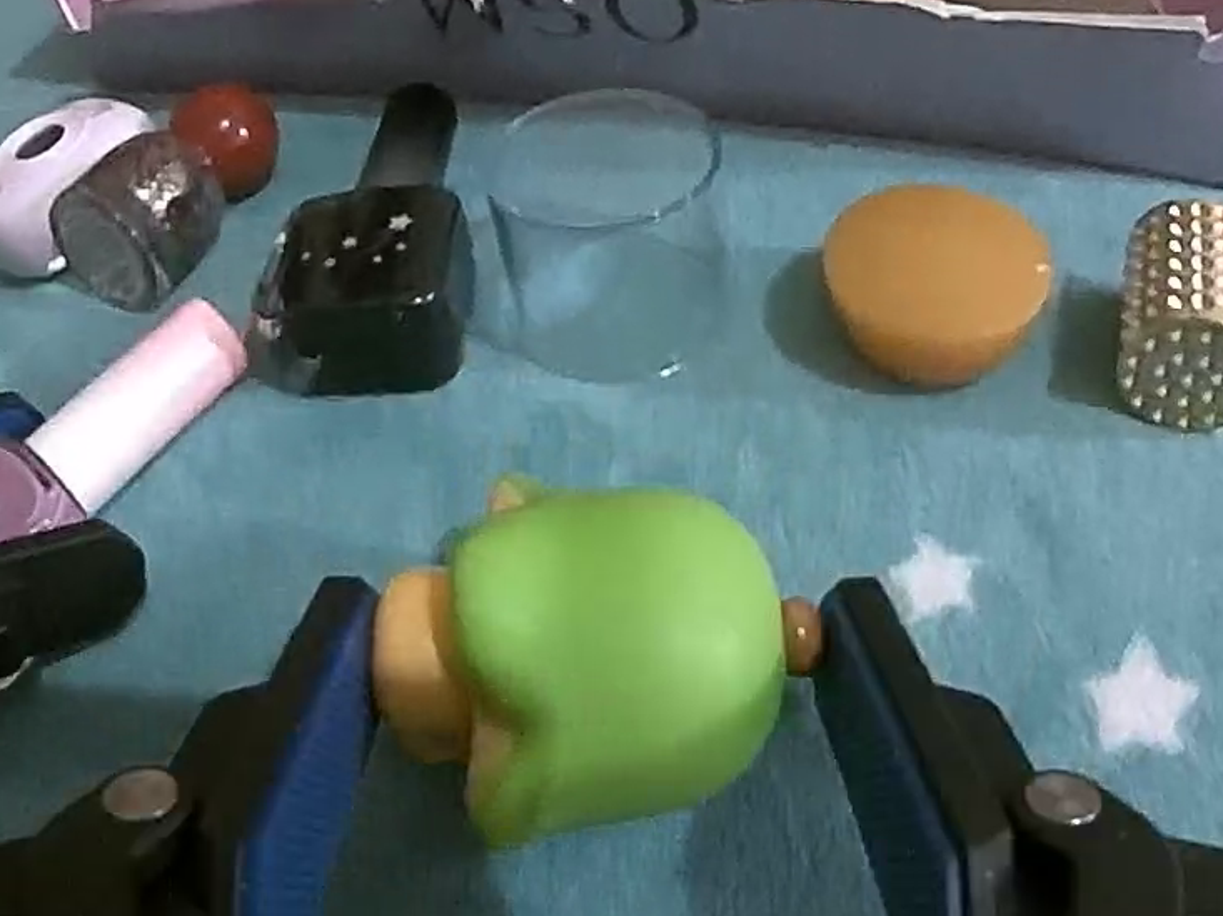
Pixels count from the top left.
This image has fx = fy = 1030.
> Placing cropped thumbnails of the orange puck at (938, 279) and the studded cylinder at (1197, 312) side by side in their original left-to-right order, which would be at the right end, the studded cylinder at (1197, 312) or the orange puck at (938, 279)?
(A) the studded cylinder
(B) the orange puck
(A)
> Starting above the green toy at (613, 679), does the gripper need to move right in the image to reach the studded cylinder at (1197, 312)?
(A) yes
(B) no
(A)
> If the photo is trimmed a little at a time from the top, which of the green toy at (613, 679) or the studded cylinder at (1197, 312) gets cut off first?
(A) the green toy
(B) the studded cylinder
(B)
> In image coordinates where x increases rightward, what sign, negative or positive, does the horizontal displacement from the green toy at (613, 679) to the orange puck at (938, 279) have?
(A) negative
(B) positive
(B)
